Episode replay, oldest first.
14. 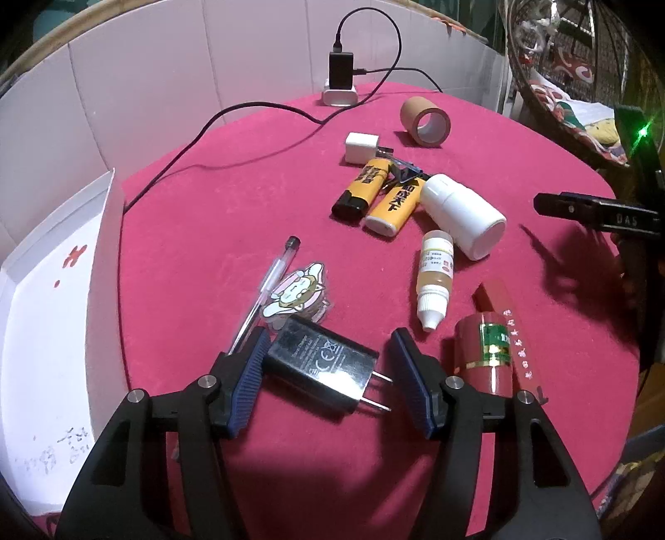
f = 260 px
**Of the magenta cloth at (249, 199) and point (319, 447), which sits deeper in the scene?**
The magenta cloth at (249, 199)

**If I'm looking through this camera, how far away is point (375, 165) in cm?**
About 19.8 cm

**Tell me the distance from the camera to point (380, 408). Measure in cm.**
About 9.8 cm

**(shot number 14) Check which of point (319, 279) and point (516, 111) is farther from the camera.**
Point (516, 111)

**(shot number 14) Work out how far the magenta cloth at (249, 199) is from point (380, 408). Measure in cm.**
About 17.9 cm

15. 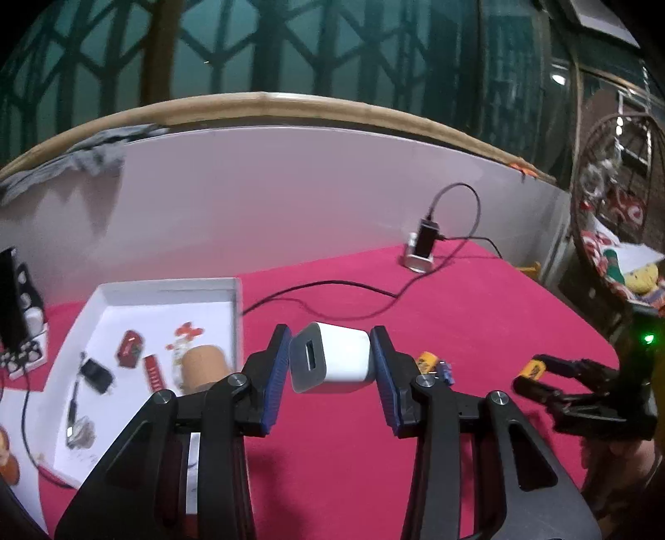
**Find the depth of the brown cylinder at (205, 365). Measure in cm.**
About 21.1 cm

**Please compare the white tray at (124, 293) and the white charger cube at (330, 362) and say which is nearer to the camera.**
The white charger cube

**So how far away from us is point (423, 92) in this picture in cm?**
About 64.8 cm

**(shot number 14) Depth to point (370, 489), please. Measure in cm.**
About 7.9 cm

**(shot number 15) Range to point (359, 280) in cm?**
About 45.1 cm

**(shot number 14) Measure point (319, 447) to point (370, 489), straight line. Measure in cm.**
About 3.0 cm

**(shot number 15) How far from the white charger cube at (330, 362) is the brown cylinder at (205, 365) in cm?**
About 17.5 cm

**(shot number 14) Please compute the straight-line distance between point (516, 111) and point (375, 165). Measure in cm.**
About 214.9 cm

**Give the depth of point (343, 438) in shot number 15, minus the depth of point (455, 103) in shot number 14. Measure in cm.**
-18.2 cm

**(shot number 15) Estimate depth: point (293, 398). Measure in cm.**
About 24.9 cm

